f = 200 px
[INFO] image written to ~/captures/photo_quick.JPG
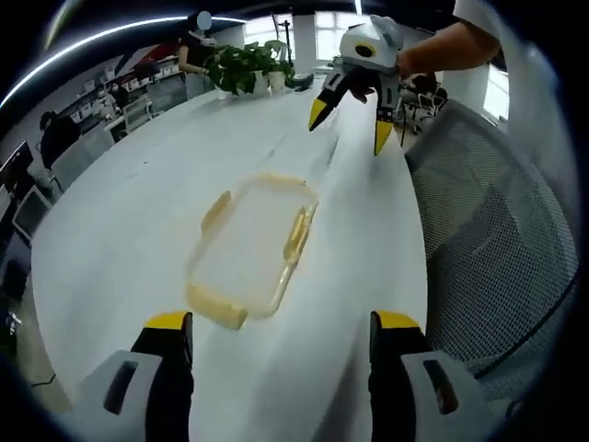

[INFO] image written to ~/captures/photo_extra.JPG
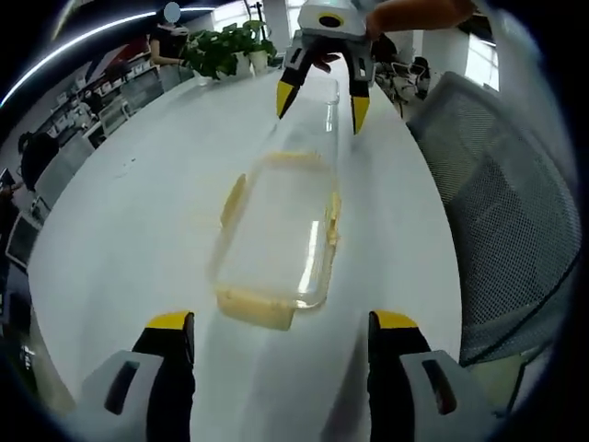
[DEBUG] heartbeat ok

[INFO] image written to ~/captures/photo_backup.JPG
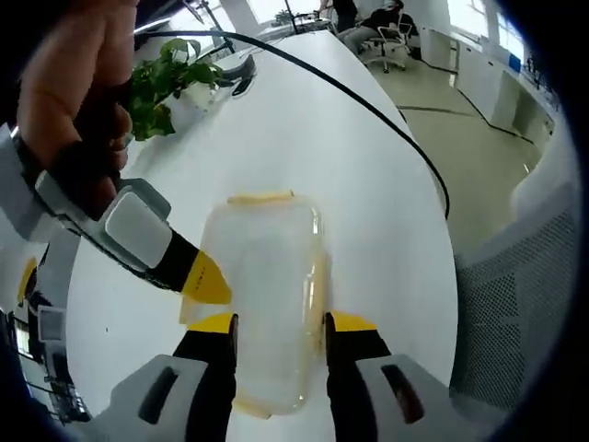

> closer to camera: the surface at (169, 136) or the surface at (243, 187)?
the surface at (243, 187)
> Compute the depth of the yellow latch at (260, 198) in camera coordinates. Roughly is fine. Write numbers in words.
twenty-six centimetres
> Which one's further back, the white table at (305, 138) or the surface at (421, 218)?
the white table at (305, 138)
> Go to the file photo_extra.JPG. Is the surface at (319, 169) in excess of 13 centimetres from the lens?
yes
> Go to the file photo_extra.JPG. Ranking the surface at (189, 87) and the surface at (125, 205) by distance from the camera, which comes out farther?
the surface at (189, 87)
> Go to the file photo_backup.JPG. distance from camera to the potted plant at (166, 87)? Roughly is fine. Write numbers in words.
thirty-one centimetres
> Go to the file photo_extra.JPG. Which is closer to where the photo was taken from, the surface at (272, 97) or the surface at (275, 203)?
the surface at (275, 203)
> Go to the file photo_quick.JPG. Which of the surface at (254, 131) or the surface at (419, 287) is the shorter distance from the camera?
the surface at (419, 287)
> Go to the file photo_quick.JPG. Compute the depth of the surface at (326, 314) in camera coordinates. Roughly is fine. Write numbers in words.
fifteen centimetres
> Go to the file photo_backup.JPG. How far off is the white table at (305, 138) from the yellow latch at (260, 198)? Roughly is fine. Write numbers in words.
twelve centimetres
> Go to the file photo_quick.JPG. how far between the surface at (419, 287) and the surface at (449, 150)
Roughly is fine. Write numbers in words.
twenty-six centimetres
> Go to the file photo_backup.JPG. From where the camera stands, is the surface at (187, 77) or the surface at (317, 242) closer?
the surface at (317, 242)
